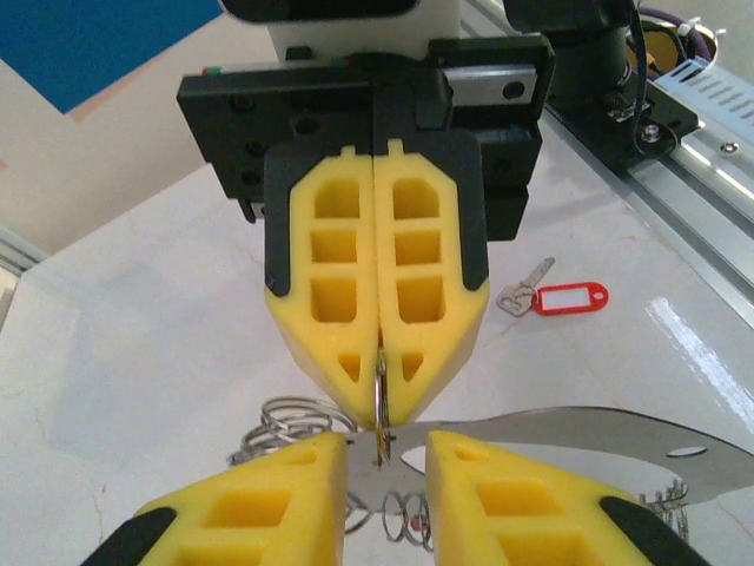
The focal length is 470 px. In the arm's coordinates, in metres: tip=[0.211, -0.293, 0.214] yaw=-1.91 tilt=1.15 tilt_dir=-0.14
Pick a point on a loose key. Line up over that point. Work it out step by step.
Loose key: at (520, 289)
Spot straight below the gripper: (548, 564)
Offset right in the picture ≈ 0.018 m (as if seen from straight overhead; perspective puts the point's pixel left of the landing spot)
Offset up in the picture ≈ 0.169 m
Picture right, in the arm's axes = (cos(yaw), sin(yaw)) = (cos(-1.91), sin(-1.91)) = (-0.333, -0.943)
Picture up, in the arm's axes = (-sin(yaw), cos(yaw)) = (0.943, -0.333)
Move = offset right × picture right + offset up × picture up = 0.018 × (-0.333, -0.943) + 0.169 × (0.943, -0.333) = (0.153, -0.073) m
New position = tip + move = (0.211, -0.293) + (0.153, -0.073) = (0.364, -0.366) m
Length of the move = √(0.153² + (-0.073)²) = 0.170 m
Lined up before moving (within 0.02 m)? 0.170 ≥ 0.02, so no
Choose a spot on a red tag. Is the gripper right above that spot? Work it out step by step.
Red tag: at (571, 297)
Spot straight below the gripper: (548, 564)
Offset right in the picture ≈ 0.050 m
Offset up in the picture ≈ 0.151 m
Picture right, in the arm's axes = (cos(yaw), sin(yaw)) = (cos(-1.91), sin(-1.91)) = (-0.333, -0.943)
Picture up, in the arm's axes = (-sin(yaw), cos(yaw)) = (0.943, -0.333)
Move = offset right × picture right + offset up × picture up = 0.050 × (-0.333, -0.943) + 0.151 × (0.943, -0.333) = (0.126, -0.097) m
New position = tip + move = (0.211, -0.293) + (0.126, -0.097) = (0.337, -0.390) m
Length of the move = √(0.126² + (-0.097)²) = 0.159 m
Lined up (within 0.02 m)? 0.159 ≥ 0.02, so no
